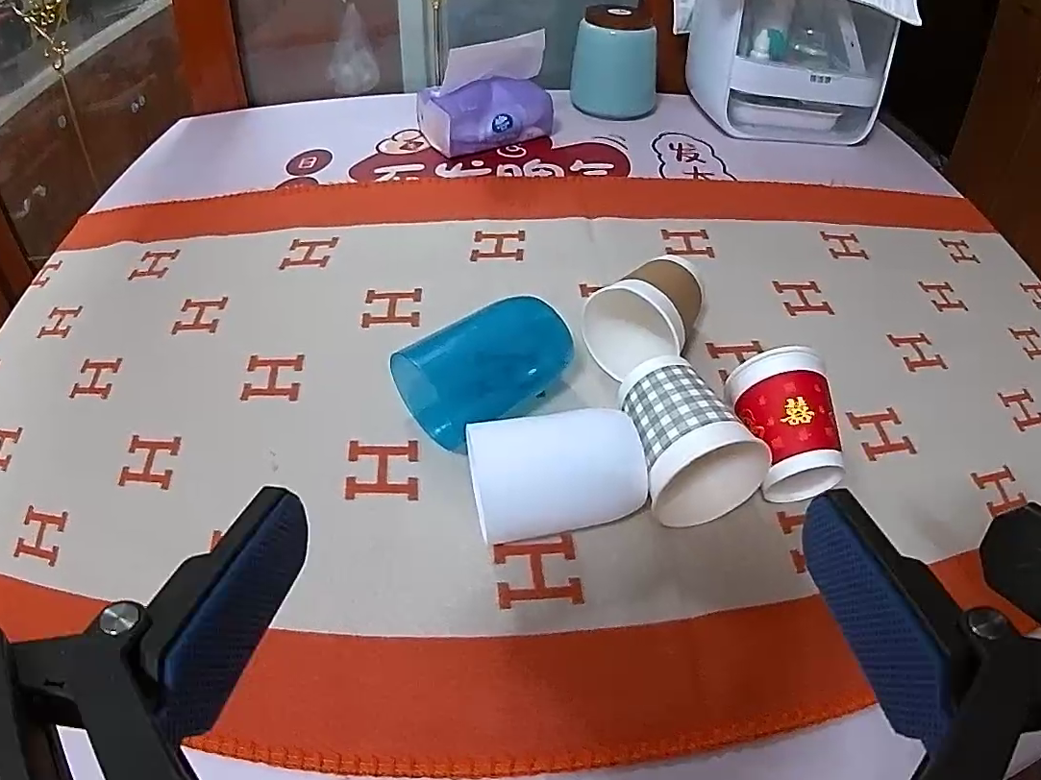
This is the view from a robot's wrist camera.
- In standard pixel coordinates, does the translucent blue cup at column 483, row 366 have a larger x-coordinate than the red paper cup at column 778, row 393?
= no
- Which side of the red paper cup at column 778, row 393 needs a block so the translucent blue cup at column 483, row 366 can't slide sideways into it, left or right, from the camera's view?
= left
